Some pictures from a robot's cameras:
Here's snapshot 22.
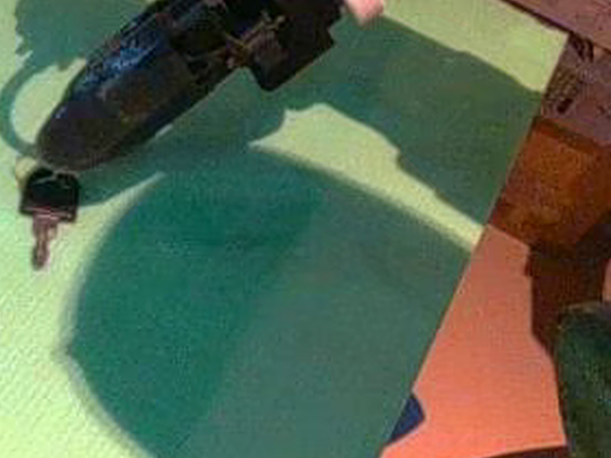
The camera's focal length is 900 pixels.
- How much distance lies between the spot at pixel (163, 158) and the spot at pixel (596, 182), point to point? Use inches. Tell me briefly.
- Looks like 31.6 inches.
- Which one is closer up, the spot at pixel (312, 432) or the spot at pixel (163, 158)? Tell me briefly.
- The spot at pixel (312, 432), I think.
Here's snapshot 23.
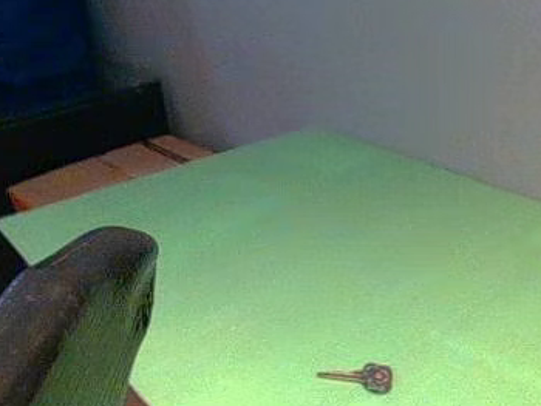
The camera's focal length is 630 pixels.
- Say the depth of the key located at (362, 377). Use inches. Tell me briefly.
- I'd estimate 17.1 inches.
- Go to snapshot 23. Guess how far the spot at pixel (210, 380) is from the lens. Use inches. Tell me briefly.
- It's about 17.5 inches away.
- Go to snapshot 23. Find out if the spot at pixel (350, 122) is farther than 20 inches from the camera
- yes
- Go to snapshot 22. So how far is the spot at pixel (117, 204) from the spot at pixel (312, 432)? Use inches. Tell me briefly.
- Estimated: 4.0 inches.
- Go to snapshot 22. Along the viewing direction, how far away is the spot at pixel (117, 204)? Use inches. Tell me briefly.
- It's about 12.1 inches away.
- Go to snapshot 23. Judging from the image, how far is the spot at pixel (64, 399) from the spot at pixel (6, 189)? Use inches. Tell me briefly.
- 41.6 inches or so.
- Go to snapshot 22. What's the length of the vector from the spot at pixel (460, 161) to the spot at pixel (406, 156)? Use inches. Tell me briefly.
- Roughly 1.0 inches.
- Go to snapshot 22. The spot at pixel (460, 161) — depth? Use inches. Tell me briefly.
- Its depth is about 14.9 inches.
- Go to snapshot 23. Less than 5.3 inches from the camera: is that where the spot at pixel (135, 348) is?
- yes
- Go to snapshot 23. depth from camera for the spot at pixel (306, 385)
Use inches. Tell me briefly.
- 17.1 inches, roughly.
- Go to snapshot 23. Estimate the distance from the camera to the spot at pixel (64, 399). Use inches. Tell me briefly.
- The spot at pixel (64, 399) sits about 2.7 inches away.
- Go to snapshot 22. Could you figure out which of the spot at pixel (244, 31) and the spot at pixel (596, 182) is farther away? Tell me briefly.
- Looks like the spot at pixel (596, 182).
